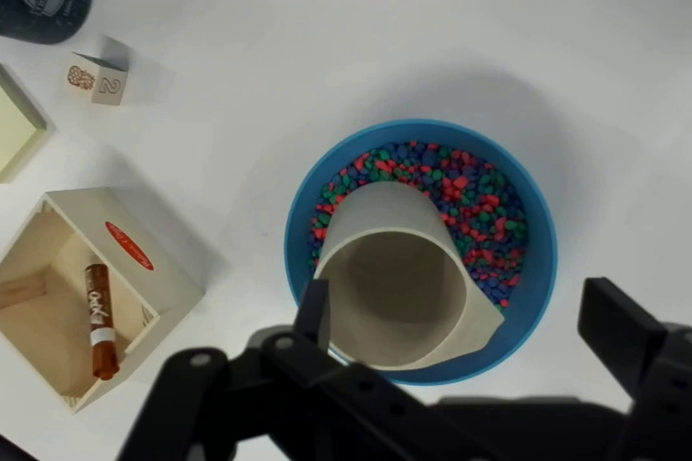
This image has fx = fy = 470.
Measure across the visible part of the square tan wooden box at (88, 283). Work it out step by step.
Physical size ≈ 15.6 cm
Opposite edges: (18, 349), (145, 230)
Size in the image = sqrt((145 - 18)^2 + (349 - 230)^2) = 174 px
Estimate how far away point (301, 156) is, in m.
0.374
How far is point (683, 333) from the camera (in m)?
0.119
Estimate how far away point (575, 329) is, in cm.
35.1
